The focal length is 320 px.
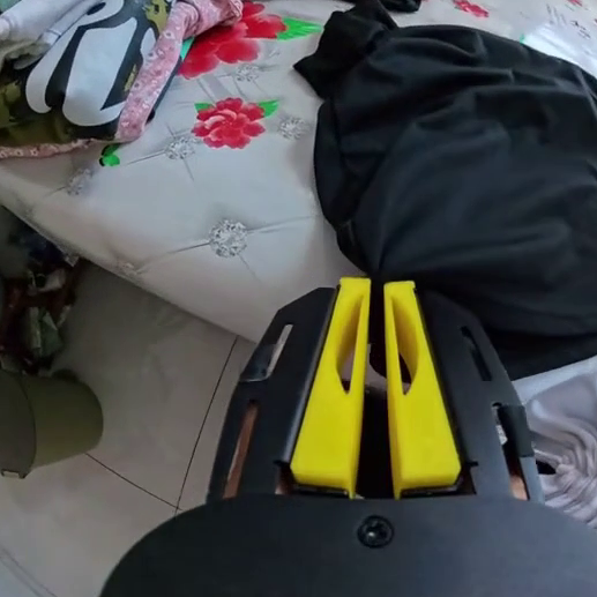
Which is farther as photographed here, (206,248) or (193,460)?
(193,460)

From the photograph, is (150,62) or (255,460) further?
(150,62)

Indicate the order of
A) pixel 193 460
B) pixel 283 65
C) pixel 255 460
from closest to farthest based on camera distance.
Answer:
1. pixel 255 460
2. pixel 283 65
3. pixel 193 460

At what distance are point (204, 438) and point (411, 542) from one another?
3.815ft

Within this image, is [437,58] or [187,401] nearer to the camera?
[437,58]

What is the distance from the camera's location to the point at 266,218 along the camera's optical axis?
0.987 ft

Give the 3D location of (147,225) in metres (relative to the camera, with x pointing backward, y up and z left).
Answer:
(-0.307, 0.068, 0.152)

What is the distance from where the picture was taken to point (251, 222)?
300mm

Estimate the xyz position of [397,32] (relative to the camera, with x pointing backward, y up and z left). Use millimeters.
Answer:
(-329, 352, -110)

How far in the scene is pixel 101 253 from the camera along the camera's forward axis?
32.9cm

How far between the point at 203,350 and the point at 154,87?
93.9cm

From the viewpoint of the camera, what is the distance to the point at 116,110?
264 millimetres

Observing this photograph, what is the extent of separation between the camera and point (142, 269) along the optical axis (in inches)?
12.46

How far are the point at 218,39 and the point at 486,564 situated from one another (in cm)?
56.3

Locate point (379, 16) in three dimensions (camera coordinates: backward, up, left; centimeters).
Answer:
(-34.0, 39.2, -8.7)

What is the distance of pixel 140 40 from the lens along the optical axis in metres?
0.255

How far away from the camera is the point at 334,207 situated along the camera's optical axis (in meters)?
0.292

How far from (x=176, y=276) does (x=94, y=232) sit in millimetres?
117

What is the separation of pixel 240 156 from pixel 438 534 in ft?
1.139

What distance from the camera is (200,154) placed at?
323mm

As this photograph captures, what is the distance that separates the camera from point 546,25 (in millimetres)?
457

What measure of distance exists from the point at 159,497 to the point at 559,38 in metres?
1.839

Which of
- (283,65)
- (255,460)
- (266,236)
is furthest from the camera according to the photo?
(283,65)
